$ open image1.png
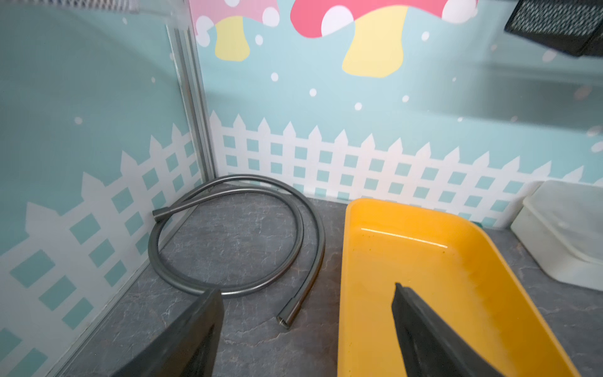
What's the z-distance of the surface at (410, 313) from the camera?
Approximately 79 mm.

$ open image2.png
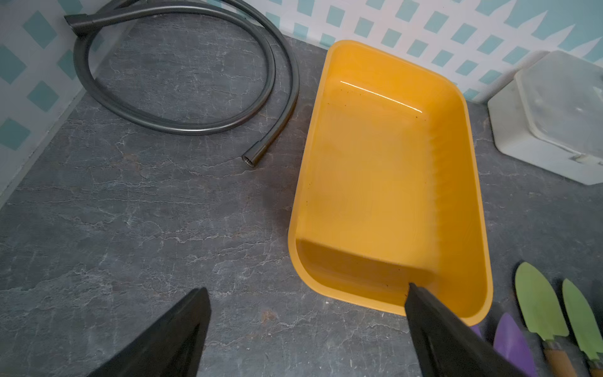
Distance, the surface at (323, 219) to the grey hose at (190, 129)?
Approximately 215 mm.

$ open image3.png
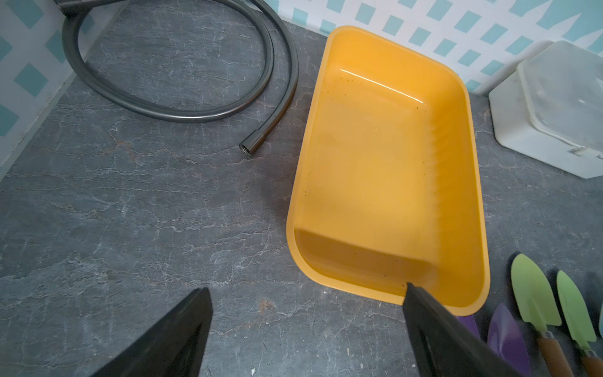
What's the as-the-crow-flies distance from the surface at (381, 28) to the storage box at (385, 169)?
Approximately 283 mm.

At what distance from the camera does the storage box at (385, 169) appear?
Approximately 340 mm.

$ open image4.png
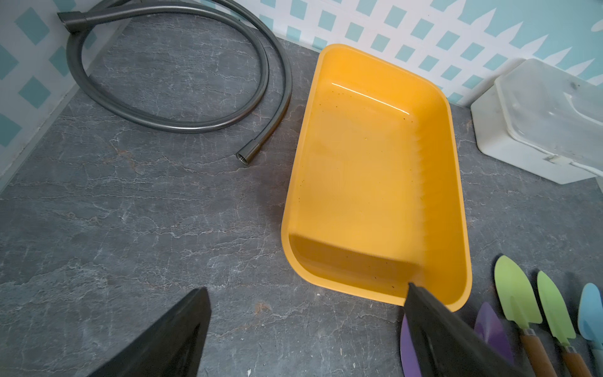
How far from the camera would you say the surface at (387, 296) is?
Approximately 228 mm.

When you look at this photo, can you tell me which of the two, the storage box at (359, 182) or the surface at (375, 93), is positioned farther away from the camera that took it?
The surface at (375, 93).

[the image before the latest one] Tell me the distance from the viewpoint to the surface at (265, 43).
Approximately 353 mm.

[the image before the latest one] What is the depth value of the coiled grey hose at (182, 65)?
Approximately 315 mm.

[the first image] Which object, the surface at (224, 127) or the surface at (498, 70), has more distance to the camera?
The surface at (224, 127).

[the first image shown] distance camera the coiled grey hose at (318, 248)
Approximately 385 mm.

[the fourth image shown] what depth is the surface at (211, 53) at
Approximately 364 mm.

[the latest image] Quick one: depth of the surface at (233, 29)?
Approximately 397 mm.

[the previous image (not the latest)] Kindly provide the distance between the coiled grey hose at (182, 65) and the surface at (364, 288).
Approximately 373 mm.

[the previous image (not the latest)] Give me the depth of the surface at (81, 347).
Approximately 198 mm.

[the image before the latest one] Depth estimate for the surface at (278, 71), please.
Approximately 355 mm.

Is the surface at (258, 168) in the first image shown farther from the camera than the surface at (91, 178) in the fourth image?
Yes.

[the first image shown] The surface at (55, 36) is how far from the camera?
Approximately 232 mm.

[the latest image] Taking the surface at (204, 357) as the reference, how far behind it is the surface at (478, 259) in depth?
Approximately 140 mm.

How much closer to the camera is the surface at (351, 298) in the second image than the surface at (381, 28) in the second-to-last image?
217 mm.

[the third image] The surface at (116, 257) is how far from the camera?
Approximately 225 mm.

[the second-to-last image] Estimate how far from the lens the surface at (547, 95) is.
Approximately 365 mm.

